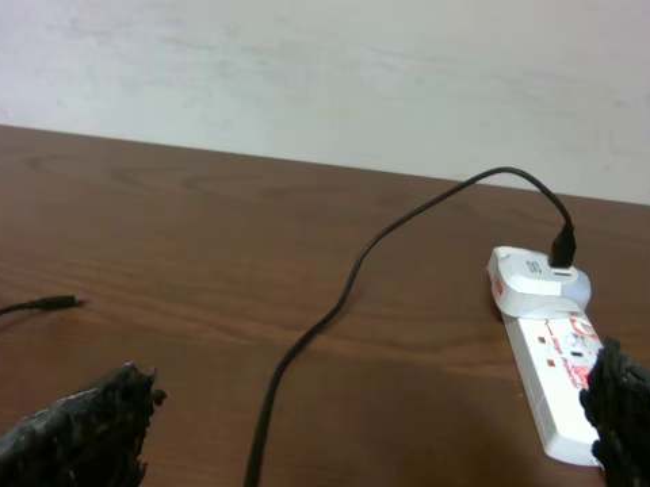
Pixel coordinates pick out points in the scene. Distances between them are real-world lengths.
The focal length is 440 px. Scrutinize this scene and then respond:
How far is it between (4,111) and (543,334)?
0.745 metres

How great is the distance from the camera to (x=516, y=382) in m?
0.302

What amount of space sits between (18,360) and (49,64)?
462mm

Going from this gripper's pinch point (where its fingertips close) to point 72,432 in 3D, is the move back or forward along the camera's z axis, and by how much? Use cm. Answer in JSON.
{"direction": "back", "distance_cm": 2.1}

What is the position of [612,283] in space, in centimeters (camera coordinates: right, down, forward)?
(27.9, 3.9, 40.5)

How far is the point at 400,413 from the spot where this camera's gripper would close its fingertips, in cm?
20.4

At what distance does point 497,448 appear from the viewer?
0.259 m

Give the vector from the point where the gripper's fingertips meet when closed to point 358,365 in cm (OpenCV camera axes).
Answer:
(1.7, 5.3, 21.7)

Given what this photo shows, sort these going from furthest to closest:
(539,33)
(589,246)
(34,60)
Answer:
1. (34,60)
2. (539,33)
3. (589,246)

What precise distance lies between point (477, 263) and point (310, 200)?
0.203 meters

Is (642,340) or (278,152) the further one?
(278,152)

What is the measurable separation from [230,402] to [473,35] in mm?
478

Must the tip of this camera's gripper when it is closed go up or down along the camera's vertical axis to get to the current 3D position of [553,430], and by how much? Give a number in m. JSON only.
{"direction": "down", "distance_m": 0.078}

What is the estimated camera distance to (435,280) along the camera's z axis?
0.399 meters

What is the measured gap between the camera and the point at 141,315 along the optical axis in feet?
1.142

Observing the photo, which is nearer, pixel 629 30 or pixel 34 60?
pixel 629 30

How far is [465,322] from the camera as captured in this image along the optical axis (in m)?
0.352

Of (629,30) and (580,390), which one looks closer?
(580,390)

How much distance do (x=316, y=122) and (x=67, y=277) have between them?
35.0 cm

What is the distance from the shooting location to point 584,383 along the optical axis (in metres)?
0.271

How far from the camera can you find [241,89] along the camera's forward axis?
58.3cm

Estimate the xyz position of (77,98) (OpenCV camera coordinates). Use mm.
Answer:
(-337, -200, 622)

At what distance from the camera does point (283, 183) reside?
0.552 m

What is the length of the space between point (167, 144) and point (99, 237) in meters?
0.244

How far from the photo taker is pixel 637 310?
0.372 metres

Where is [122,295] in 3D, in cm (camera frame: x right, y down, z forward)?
(-16.3, 4.2, 36.7)

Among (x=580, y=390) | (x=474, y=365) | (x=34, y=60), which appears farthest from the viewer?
(x=34, y=60)
